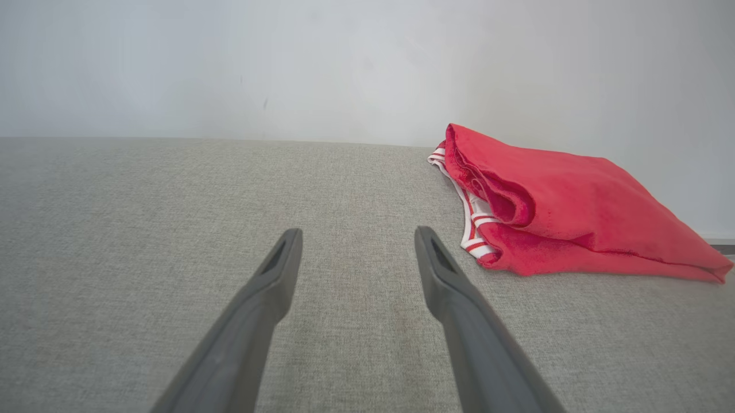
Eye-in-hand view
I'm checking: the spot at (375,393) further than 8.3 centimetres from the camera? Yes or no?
yes
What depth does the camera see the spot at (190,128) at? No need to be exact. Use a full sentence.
Relative to the camera, the spot at (190,128) sits at a depth of 47 centimetres.
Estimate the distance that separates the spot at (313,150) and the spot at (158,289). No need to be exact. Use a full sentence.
The actual distance between the spot at (313,150) and the spot at (158,289) is close to 21 centimetres.
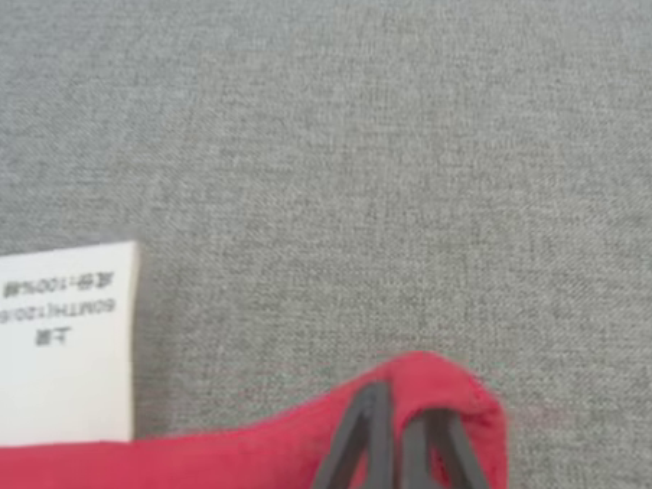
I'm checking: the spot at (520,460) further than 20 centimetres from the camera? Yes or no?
no
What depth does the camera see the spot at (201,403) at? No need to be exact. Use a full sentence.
Relative to the camera, the spot at (201,403) sits at a depth of 13 centimetres.
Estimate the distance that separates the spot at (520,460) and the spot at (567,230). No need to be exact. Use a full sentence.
The actual distance between the spot at (520,460) and the spot at (567,230) is close to 5 centimetres.
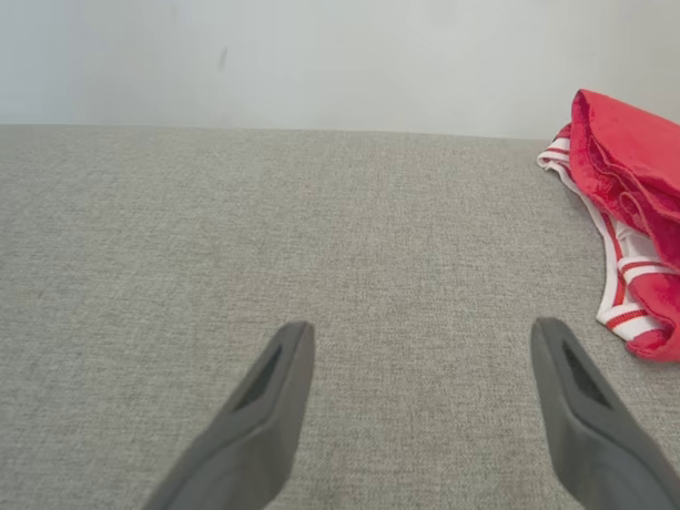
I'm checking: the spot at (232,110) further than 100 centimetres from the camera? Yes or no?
no
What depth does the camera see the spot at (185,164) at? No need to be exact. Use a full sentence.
Relative to the camera, the spot at (185,164) sits at a depth of 31 centimetres.
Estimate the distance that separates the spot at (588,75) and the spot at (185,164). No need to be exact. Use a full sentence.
The actual distance between the spot at (588,75) and the spot at (185,164) is close to 34 centimetres.
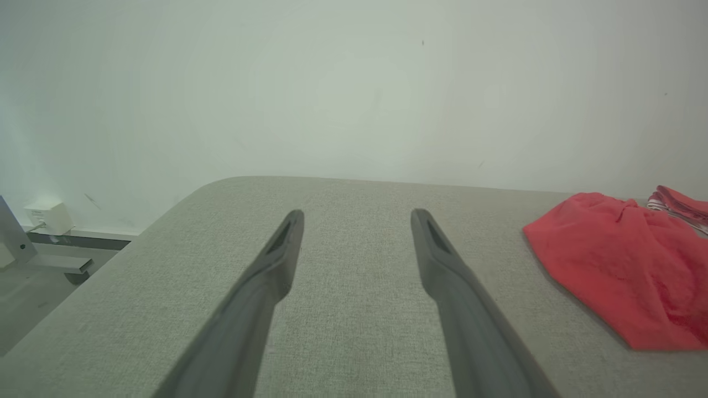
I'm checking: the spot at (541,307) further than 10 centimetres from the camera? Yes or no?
yes
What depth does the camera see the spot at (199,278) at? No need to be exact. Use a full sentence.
Relative to the camera, the spot at (199,278) sits at a depth of 27 centimetres.
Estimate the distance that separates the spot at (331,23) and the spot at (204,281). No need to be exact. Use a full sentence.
The actual distance between the spot at (331,23) and the spot at (204,281) is close to 52 centimetres.
